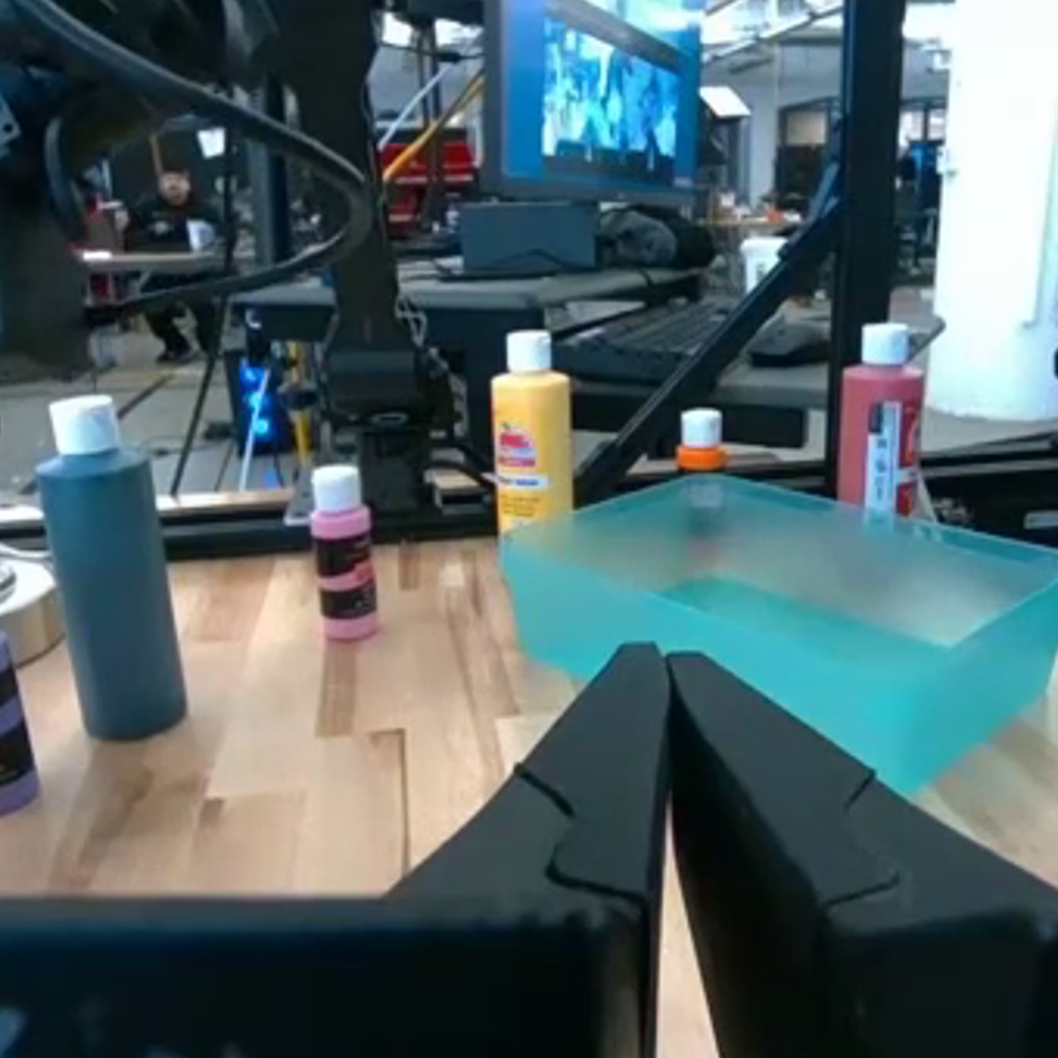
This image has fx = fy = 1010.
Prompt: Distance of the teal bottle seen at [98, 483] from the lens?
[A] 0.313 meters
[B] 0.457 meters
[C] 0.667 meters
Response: B

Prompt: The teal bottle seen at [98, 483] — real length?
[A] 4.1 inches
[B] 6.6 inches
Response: B

